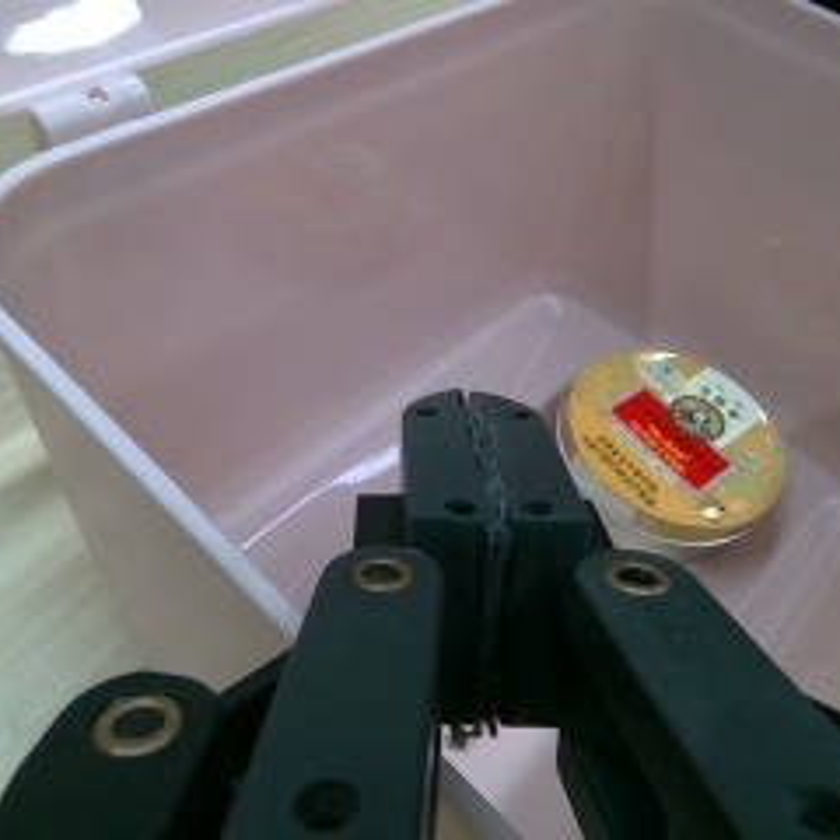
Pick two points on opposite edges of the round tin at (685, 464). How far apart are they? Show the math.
True size ≈ 6.8 cm
Edge pixels: (590, 369), (748, 528)
Size in pixels = √((748 - 590)² + (528 - 369)²) = 224 px
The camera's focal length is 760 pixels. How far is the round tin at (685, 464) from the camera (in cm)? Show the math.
Depth = focal length · true size / size in pixels = 760 · 6.8 / 224 = 23.1 cm
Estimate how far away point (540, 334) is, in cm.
29.4
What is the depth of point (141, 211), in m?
0.162
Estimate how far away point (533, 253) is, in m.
0.289
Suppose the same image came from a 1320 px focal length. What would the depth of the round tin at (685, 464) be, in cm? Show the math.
Depth = focal length · true size / size in pixels = 1320 · 6.8 / 224 = 40.1 cm
